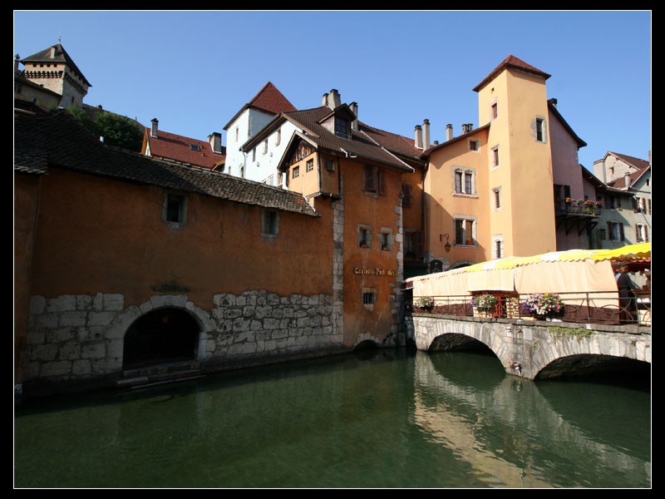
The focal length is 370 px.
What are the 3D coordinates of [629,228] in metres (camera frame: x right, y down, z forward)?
(22.06, -1.57, 27.30)

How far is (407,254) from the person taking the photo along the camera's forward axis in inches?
869

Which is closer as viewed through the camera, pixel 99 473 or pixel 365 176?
pixel 99 473

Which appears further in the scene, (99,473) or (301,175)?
(301,175)

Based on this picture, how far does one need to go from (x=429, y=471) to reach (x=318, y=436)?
247 cm

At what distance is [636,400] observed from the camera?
9.84 m

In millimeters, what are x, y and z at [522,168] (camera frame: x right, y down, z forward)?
(11380, -4856, 22031)

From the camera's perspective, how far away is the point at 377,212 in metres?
18.8

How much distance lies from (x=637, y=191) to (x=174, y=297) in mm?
34125

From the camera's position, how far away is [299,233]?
52.0 ft

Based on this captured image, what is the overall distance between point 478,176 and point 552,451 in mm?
19119

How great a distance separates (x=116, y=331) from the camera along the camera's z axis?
1116 cm

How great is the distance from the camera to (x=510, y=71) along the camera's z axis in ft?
73.8

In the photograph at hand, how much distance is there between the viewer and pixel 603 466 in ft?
21.3

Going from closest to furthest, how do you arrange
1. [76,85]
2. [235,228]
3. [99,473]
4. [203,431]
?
[99,473], [203,431], [235,228], [76,85]

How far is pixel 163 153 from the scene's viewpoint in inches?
1262

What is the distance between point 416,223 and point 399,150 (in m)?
5.10

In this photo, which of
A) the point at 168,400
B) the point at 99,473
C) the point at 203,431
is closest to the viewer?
the point at 99,473

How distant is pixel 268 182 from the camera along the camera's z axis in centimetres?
2308

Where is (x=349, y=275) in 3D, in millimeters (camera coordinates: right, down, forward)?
(803, 1234, 17328)

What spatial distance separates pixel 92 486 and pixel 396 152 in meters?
21.4

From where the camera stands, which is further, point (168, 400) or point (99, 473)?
point (168, 400)

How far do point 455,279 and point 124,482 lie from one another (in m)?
13.5
